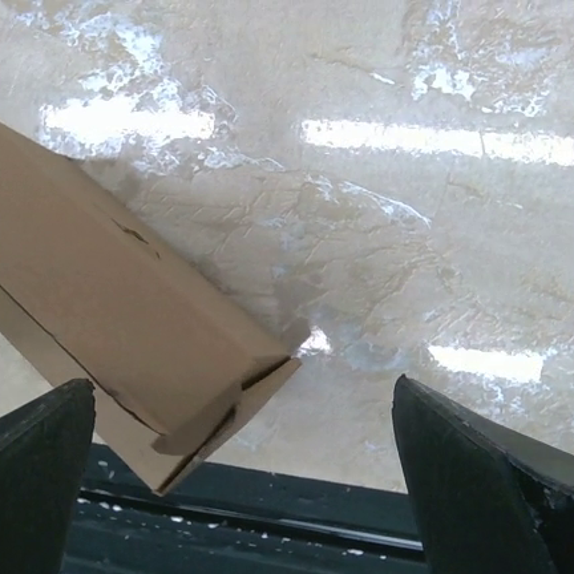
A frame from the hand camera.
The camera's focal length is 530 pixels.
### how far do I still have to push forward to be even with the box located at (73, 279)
The box located at (73, 279): 5.0 centimeters.

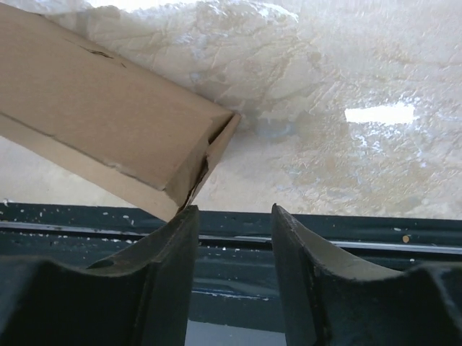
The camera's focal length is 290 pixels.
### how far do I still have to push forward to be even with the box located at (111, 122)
The box located at (111, 122): 2.9 centimeters.

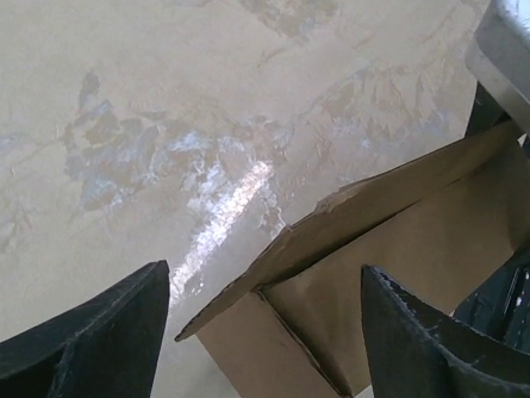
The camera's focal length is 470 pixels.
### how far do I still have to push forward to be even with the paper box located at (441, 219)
The paper box located at (441, 219): 5.0 centimeters.

